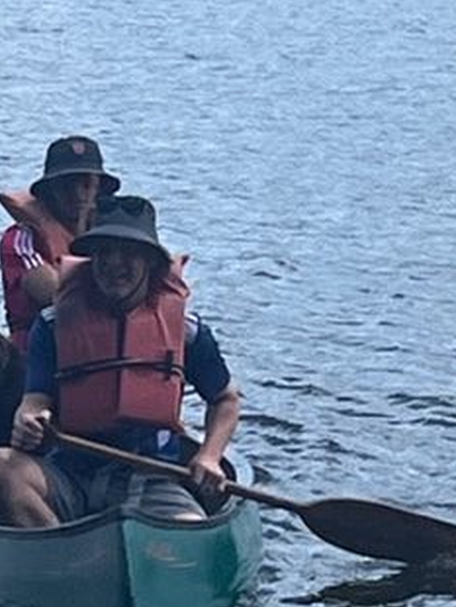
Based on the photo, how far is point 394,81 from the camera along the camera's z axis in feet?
106

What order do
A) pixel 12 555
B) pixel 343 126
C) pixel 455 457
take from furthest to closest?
1. pixel 343 126
2. pixel 455 457
3. pixel 12 555

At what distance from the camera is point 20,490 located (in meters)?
9.58

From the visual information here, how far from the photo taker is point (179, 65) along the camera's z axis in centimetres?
3353

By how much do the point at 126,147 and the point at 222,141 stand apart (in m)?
1.09

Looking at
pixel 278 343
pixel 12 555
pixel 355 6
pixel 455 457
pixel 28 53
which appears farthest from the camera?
pixel 355 6

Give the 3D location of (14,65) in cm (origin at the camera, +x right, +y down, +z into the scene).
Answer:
(-256, -285, 3346)

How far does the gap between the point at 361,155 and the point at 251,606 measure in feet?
49.9

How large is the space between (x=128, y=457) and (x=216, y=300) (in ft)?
27.3

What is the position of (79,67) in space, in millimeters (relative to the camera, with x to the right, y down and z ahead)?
(-1768, -2804, 33226)

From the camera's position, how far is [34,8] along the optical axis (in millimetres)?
41301

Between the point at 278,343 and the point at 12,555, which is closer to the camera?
the point at 12,555

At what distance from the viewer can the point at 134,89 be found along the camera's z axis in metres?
31.0

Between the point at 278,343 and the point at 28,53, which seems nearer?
the point at 278,343

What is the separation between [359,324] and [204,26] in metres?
22.2

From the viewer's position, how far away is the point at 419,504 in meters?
12.7

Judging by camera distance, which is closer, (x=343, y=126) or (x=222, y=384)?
(x=222, y=384)

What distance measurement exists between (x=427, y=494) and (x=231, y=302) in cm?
497

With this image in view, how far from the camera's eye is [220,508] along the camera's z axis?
386 inches

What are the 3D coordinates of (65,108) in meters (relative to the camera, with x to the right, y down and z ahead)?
(-1.68, -2.02, 28.94)

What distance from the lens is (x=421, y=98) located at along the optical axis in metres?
30.4

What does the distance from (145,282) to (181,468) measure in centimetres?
65

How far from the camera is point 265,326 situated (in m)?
16.9
